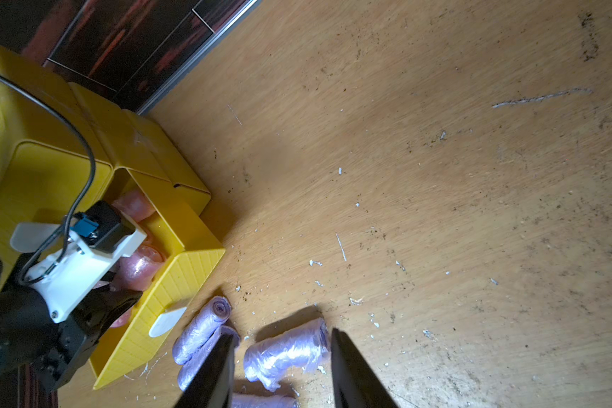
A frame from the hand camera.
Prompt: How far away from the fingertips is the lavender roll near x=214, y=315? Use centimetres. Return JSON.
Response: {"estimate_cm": 25.1}

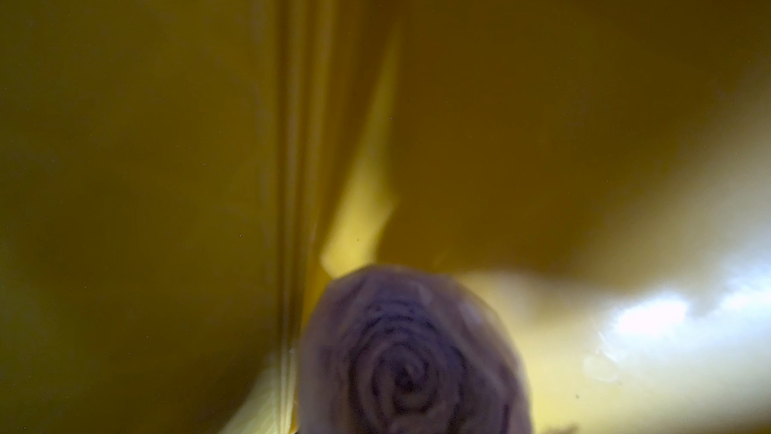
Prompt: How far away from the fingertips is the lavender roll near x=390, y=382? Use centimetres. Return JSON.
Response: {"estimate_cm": 1.2}

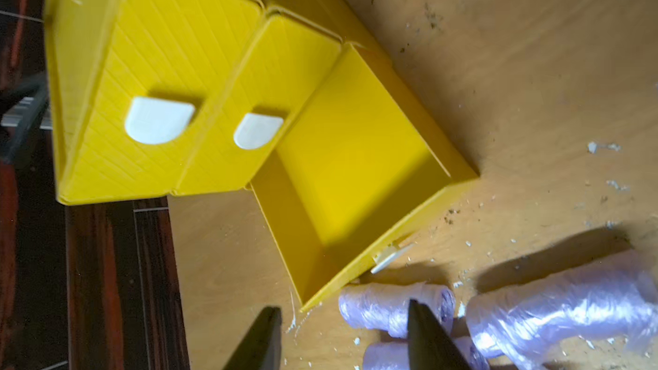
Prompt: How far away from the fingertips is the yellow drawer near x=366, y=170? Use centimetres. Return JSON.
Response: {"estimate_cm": 22.9}

